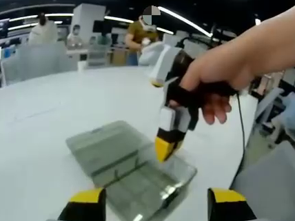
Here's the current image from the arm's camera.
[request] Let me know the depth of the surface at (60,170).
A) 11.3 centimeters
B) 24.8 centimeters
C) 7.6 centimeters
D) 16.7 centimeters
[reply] B)
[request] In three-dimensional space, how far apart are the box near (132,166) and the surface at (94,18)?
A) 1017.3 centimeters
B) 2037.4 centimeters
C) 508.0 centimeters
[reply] C)
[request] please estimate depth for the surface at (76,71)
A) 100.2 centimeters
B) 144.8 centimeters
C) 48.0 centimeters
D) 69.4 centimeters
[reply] A)
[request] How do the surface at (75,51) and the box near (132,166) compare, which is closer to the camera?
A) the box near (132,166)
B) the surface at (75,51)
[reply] A)
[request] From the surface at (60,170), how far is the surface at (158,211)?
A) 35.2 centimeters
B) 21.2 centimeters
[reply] B)
